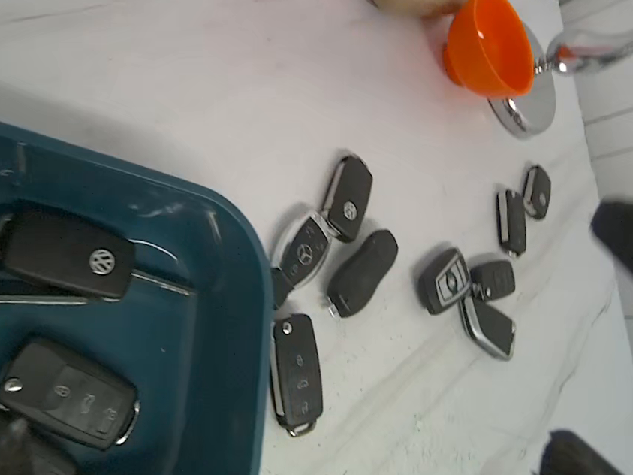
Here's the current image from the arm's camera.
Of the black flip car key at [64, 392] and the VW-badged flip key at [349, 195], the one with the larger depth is the VW-badged flip key.
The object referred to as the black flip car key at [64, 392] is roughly 6.7 cm long.
